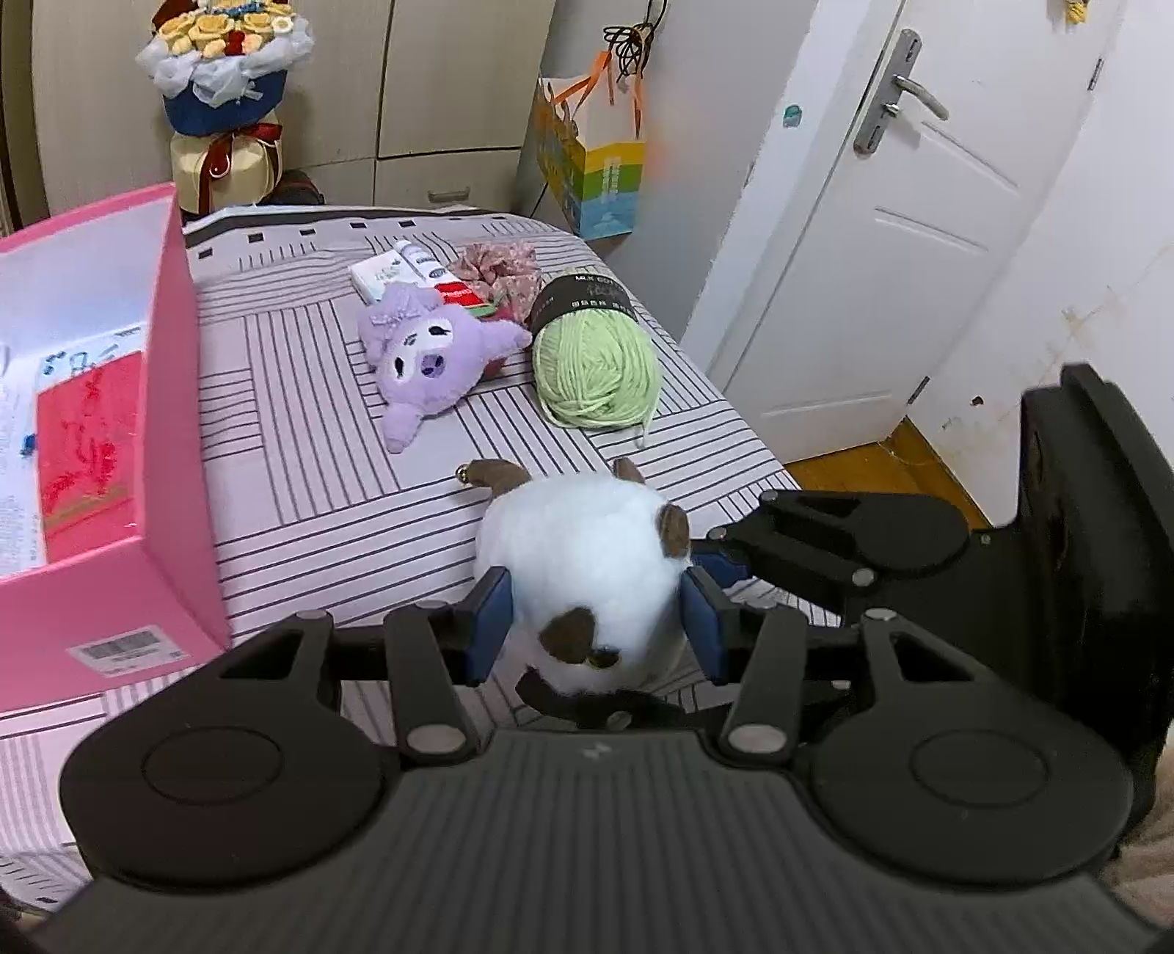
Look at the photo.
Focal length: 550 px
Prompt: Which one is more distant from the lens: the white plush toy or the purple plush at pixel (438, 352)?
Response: purple plush

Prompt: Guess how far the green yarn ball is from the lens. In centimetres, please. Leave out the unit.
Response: 33.1

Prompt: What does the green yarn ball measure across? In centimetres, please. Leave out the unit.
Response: 8.1

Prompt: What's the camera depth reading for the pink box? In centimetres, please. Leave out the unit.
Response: 14.1

